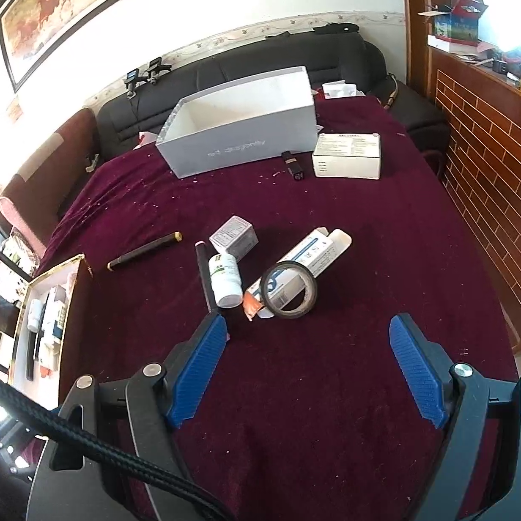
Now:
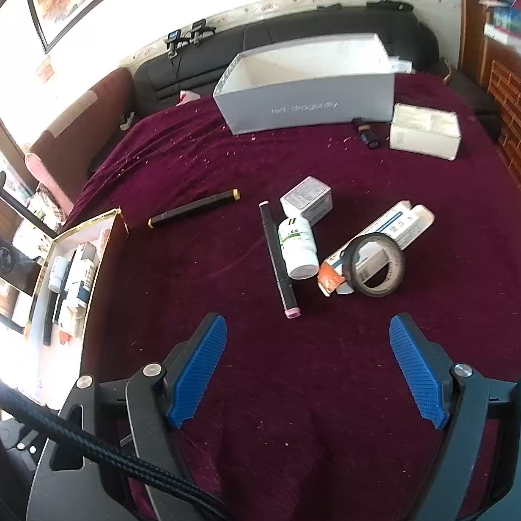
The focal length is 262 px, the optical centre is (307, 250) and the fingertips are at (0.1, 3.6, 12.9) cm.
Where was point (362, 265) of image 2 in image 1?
[278, 291]
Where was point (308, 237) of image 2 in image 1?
[232, 270]
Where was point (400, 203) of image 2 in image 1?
[316, 230]
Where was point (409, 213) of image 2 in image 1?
[325, 238]
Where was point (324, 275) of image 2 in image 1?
[247, 303]
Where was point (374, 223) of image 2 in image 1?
[291, 251]
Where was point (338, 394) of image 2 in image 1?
[266, 407]
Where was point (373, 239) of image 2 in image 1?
[284, 267]
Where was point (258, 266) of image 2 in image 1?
[196, 299]
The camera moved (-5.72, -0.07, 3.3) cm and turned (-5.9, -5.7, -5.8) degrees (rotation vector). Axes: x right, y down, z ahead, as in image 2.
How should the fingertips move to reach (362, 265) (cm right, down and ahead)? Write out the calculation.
Same point in image 1: (278, 291)
Lens distortion: small
With the camera's turn undone = (278, 291) rotated by (5.9, 5.7, 5.8) degrees = (302, 262)
Disparity in x = 302 - 362 = -60 px
Pixels from centre = 302 - 307 = -5 px
Depth = (focal length · move right - pixels from centre · move ahead) / disparity = (262 · (-5.72) - (-5) · 3.3) / (-60) = (-1498.64 - (-16.5)) / (-60) = -1482.14 / (-60) = 24.7 cm
Right of the camera = (x - centre x) · depth / focal length = (362 - 307) · 24.7 / 262 = 5.2 cm
Down from the camera = (y - centre y) · depth / focal length = (265 - 250) · 24.7 / 262 = 1.4 cm
From the fingertips = (right, down, depth) - fingertips = (5.2, 1.4, 24.7) - (0.1, 3.6, 12.9) = (5.1, -2.2, 11.8) cm
If I closed now, would that point be between the fingertips? no
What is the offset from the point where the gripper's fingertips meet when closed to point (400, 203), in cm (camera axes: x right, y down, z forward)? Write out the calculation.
Same point in image 1: (316, 230)
Lens distortion: too large to triangulate
Estimated depth ≈ 27.6 cm
Right of the camera ≈ 10.4 cm
Down from the camera ≈ -5.3 cm
From the fingertips = (right, down, depth) - fingertips = (10.4, -5.3, 27.6) - (0.1, 3.6, 12.9) = (10.3, -8.9, 14.7) cm
If I closed now, would that point be between the fingertips? no
